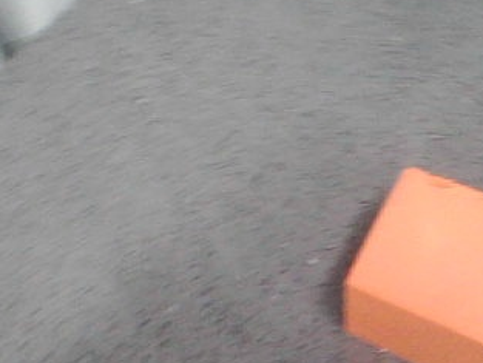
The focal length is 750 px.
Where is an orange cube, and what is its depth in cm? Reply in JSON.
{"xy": [448, 251], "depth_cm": 29.9}
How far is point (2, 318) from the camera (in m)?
0.380
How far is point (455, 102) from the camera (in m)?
0.406
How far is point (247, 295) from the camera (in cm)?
36.7
